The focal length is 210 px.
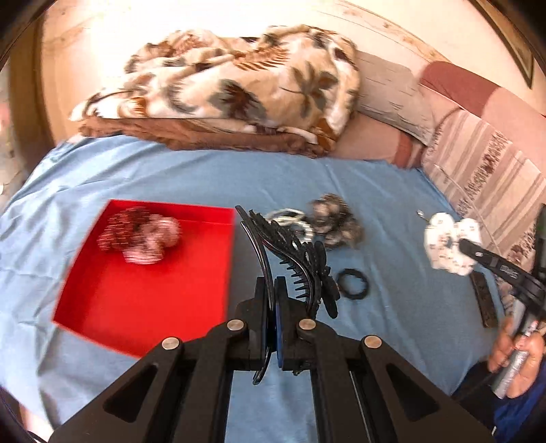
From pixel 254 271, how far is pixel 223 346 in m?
0.228

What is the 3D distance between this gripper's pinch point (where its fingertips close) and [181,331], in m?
0.159

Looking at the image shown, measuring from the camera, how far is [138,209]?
0.905 feet

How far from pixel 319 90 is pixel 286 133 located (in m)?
0.148

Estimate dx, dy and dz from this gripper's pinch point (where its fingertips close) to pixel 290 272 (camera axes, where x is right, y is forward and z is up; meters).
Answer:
(0.027, 0.163, -0.028)

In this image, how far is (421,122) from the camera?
50.3 cm

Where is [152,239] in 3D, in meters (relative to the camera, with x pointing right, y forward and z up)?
(-0.163, 0.255, -0.014)

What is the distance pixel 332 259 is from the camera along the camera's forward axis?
0.329 meters

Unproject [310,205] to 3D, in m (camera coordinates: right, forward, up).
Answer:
(0.076, 0.407, 0.046)

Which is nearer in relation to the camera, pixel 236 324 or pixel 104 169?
pixel 236 324

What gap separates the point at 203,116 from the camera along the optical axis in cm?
43.6

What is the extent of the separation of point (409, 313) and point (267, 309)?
304mm

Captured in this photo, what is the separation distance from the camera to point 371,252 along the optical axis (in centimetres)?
35.0

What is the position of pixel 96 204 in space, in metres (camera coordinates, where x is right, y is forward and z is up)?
(-0.352, 0.312, 0.049)

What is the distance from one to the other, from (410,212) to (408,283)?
22.9 cm

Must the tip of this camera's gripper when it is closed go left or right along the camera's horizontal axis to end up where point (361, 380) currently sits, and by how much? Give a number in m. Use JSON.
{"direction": "right", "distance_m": 0.033}

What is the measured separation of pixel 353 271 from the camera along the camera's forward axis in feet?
1.020

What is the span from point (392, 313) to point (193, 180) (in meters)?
0.442

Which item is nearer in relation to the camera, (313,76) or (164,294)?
(164,294)

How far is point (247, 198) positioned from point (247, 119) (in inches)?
8.79

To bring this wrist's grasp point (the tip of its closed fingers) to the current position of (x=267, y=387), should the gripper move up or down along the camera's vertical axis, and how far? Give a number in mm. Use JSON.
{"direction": "down", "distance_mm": 140}

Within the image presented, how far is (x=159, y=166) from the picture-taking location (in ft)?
1.379

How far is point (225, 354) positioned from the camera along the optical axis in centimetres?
6.2

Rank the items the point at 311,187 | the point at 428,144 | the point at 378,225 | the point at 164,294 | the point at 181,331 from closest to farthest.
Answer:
the point at 181,331 < the point at 164,294 < the point at 378,225 < the point at 311,187 < the point at 428,144

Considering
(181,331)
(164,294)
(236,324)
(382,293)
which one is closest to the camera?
(236,324)

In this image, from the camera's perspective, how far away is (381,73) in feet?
1.589

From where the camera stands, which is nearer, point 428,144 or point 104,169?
point 104,169
